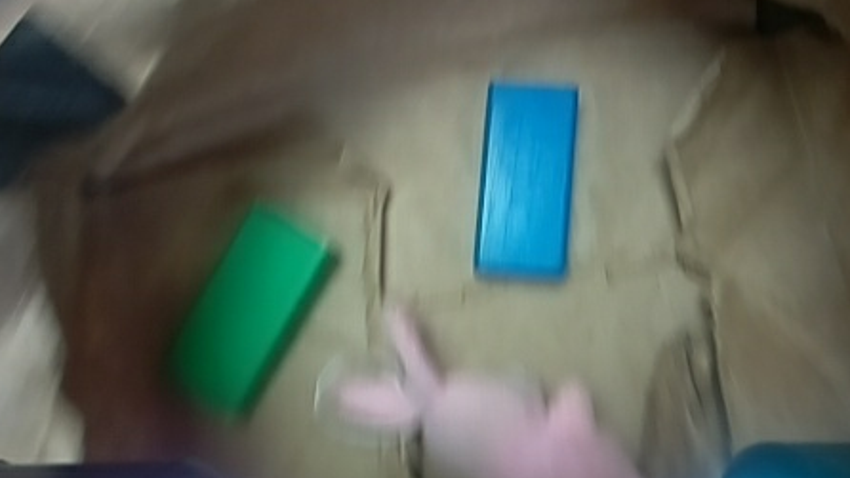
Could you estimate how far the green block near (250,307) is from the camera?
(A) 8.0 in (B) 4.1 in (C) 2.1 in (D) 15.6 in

(A) 8.0 in

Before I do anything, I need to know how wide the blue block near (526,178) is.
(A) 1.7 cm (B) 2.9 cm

(B) 2.9 cm

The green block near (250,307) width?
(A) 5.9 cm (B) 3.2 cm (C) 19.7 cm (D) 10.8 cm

(B) 3.2 cm

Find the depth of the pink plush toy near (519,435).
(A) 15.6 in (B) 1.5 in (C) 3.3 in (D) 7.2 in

(D) 7.2 in

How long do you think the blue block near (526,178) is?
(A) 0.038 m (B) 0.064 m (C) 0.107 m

(B) 0.064 m

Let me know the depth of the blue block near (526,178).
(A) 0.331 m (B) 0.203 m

(B) 0.203 m

